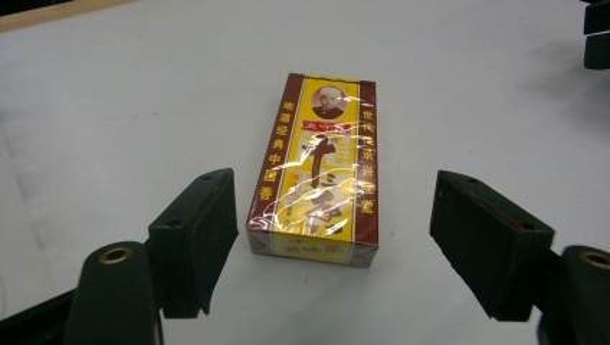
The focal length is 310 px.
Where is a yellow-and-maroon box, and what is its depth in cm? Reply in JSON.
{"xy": [312, 217], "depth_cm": 14.0}
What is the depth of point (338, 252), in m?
0.141
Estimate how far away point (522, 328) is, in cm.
13.2
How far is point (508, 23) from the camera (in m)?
0.315
